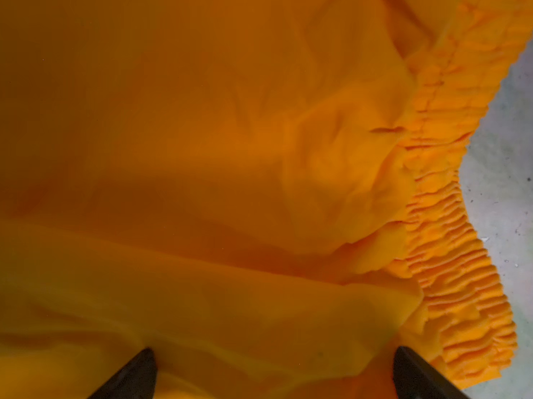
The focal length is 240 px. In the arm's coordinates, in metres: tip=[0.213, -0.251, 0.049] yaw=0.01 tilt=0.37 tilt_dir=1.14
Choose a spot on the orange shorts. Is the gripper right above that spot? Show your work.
Orange shorts: pixel (198, 150)
Going straight down, the gripper lands at: (267, 337)
Offset right in the picture ≈ -0.026 m
Offset up in the picture ≈ 0.074 m
Picture right, in the arm's axes = (cos(yaw), sin(yaw)) = (cos(0.01), sin(0.01)) = (1.000, 0.010)
Picture up, in the arm's axes = (-sin(yaw), cos(yaw)) = (-0.010, 1.000)
Move = offset right * picture right + offset up * picture up = -0.026 * (1.000, 0.010) + 0.074 * (-0.010, 1.000) = (-0.027, 0.074) m
New position = tip + move = (0.213, -0.251) + (-0.027, 0.074) = (0.186, -0.177) m
Distance to move = sqrt((-0.027)^2 + 0.074^2) = 0.079 m
Lined up (within 0.02 m)? 0.079 >= 0.02, so no
